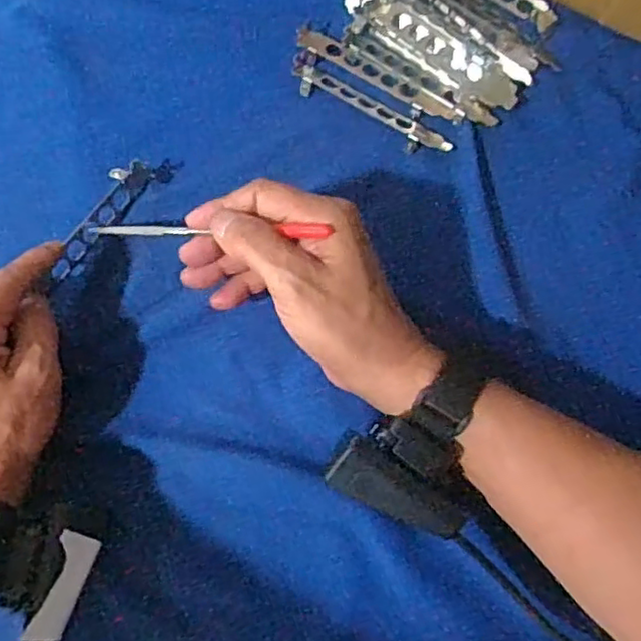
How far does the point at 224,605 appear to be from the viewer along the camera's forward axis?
0.367 m

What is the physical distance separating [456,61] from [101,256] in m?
0.271

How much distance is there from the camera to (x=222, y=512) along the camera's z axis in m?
0.378

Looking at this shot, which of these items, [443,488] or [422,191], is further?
[422,191]

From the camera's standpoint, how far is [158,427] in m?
0.391

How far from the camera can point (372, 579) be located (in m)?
0.361

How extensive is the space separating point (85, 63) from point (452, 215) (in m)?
0.283

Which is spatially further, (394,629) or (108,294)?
(108,294)

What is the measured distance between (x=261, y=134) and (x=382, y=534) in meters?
0.272

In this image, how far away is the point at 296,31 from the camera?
46.7cm

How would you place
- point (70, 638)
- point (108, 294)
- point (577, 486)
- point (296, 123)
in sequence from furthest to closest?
point (296, 123)
point (108, 294)
point (70, 638)
point (577, 486)

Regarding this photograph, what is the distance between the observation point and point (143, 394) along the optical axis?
397 mm

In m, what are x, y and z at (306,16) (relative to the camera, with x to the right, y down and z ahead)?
(-0.010, -0.214, 0.471)

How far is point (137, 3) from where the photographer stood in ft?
1.616

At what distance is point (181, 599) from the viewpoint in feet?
1.205

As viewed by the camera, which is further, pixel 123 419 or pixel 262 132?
pixel 262 132

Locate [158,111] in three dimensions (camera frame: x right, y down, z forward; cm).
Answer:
(-11.3, -14.6, 46.7)

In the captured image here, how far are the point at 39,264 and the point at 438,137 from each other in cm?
26.5

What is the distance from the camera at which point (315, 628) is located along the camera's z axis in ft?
1.186

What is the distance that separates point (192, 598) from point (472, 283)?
24.5 cm

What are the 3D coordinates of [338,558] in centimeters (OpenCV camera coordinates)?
(1.0, 13.0, 36.6)

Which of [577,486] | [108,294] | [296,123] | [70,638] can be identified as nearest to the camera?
[577,486]

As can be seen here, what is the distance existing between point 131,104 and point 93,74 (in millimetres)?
37
